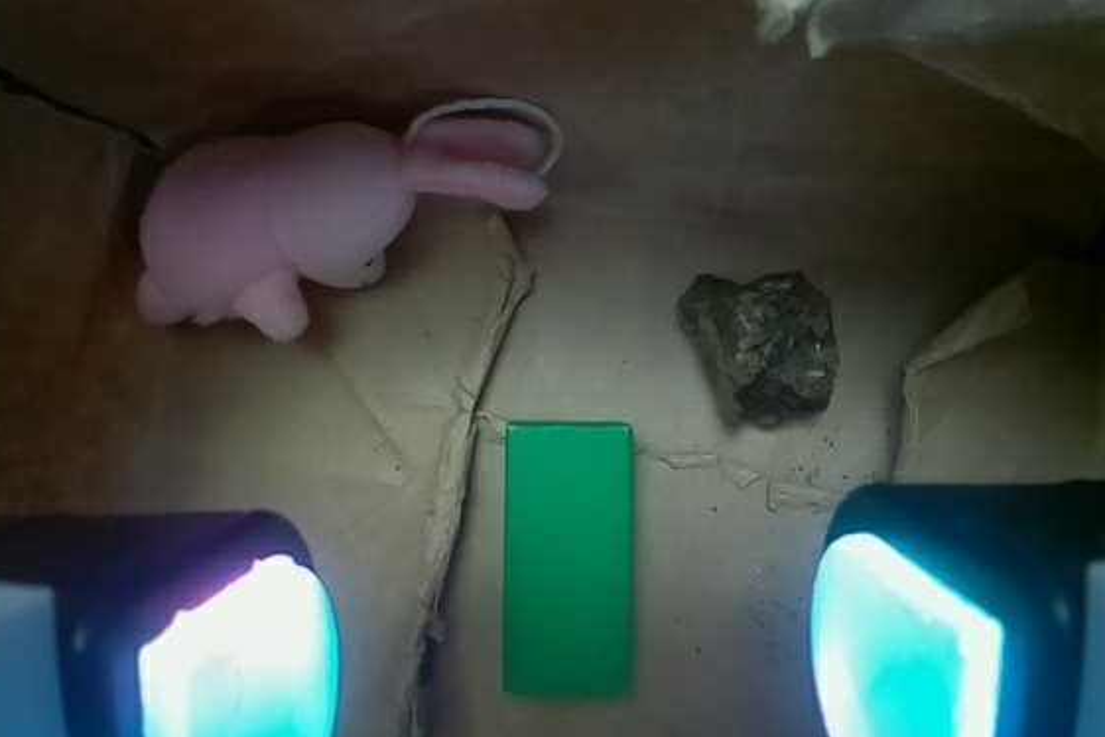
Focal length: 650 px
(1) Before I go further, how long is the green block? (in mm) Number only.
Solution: 65
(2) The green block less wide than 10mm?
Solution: No.
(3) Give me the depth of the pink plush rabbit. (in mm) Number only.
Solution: 143
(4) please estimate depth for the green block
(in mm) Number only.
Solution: 156
